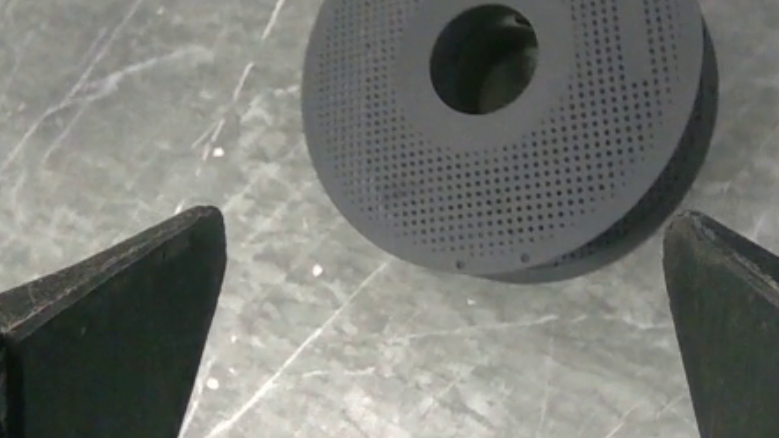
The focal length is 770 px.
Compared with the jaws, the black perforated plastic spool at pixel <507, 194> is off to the right.
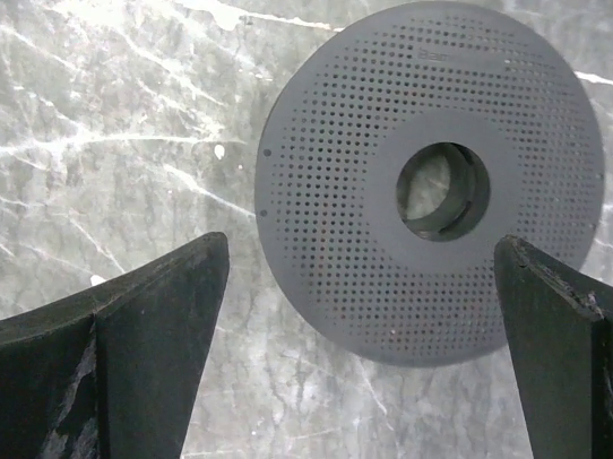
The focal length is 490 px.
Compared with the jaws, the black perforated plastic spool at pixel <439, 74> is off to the right.
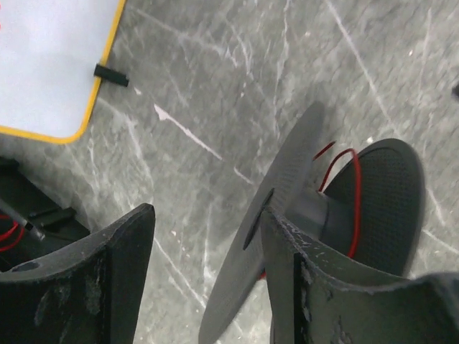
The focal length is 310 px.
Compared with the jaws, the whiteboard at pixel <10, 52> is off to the left.
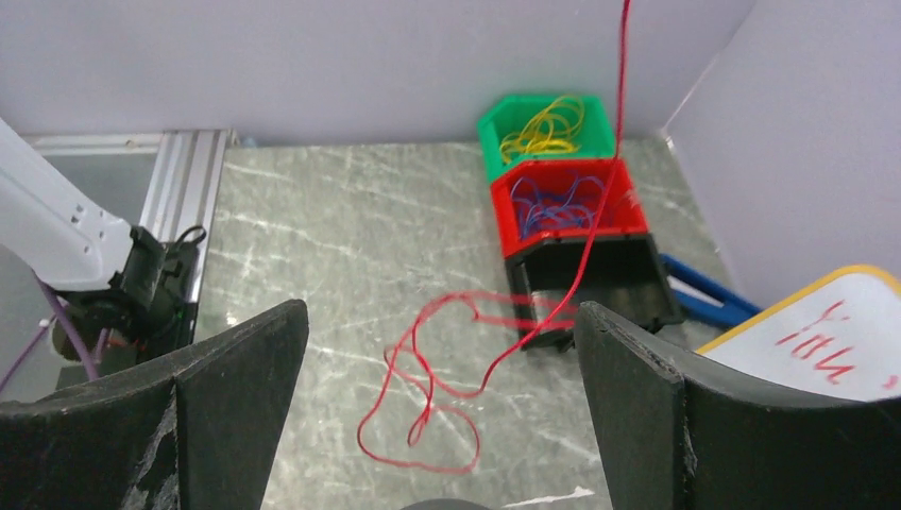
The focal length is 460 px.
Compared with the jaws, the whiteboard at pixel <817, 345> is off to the right.
